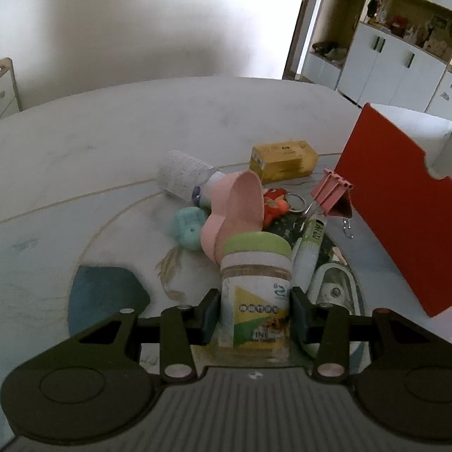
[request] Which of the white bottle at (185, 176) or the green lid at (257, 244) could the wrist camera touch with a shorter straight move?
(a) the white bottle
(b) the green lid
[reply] b
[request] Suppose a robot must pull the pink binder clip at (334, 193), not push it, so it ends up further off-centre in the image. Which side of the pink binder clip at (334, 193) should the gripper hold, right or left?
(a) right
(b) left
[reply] a
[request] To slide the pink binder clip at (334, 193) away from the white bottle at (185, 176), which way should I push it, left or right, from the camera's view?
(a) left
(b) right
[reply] b
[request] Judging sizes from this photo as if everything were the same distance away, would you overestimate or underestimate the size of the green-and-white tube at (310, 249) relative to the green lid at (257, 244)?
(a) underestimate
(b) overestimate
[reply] a
